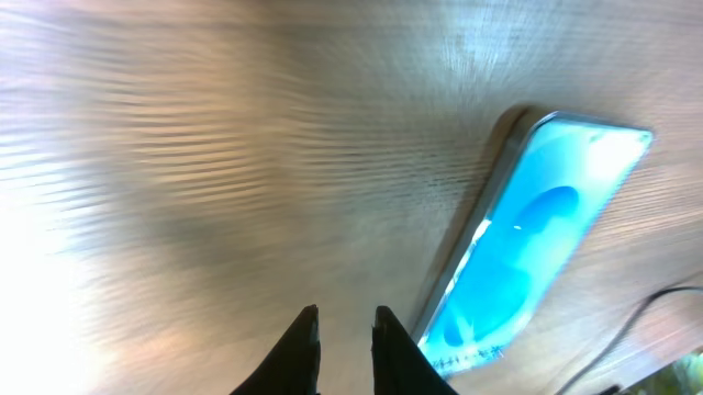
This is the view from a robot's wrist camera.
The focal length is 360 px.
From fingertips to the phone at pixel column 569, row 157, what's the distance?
93 mm
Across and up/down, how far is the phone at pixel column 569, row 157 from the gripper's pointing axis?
right: 75 mm, up: 31 mm
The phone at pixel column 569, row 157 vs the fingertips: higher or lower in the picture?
higher
